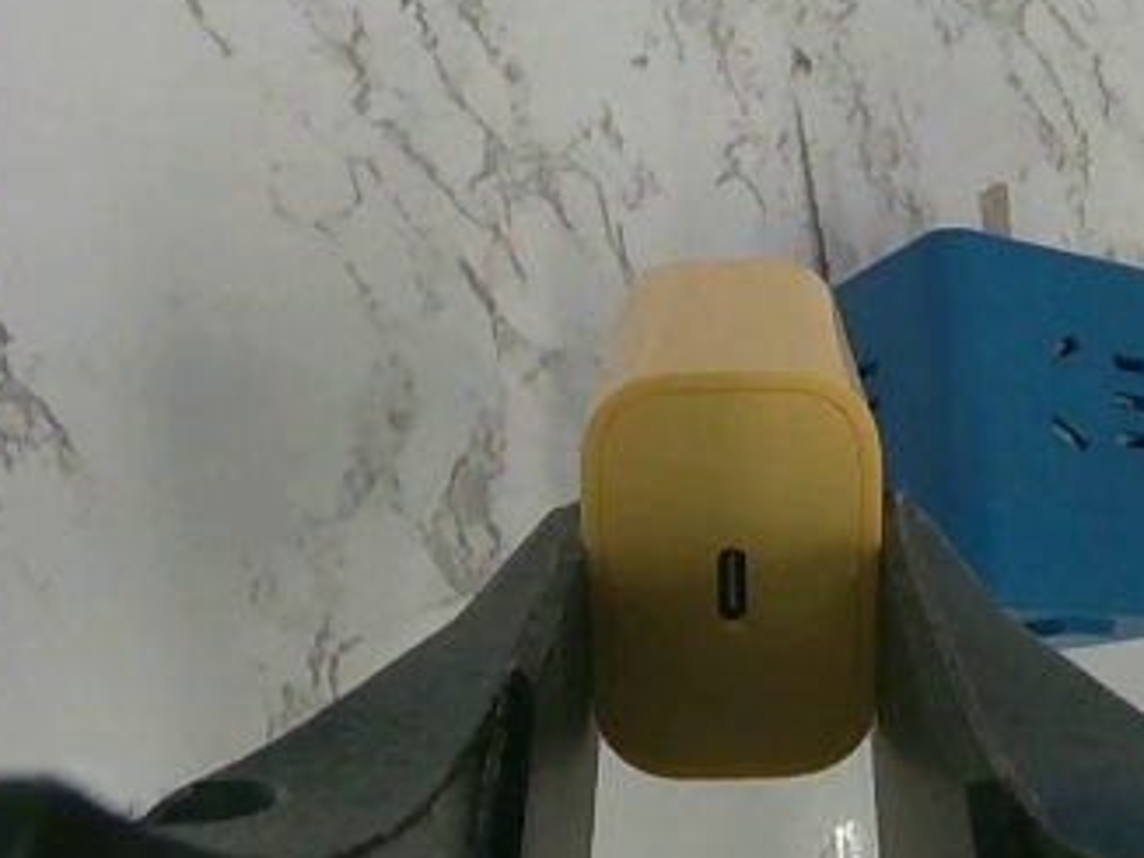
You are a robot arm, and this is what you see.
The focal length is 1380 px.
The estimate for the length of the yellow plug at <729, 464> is 56 mm.
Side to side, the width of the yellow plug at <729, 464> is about 27 mm.
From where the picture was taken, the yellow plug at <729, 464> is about 125 mm away.
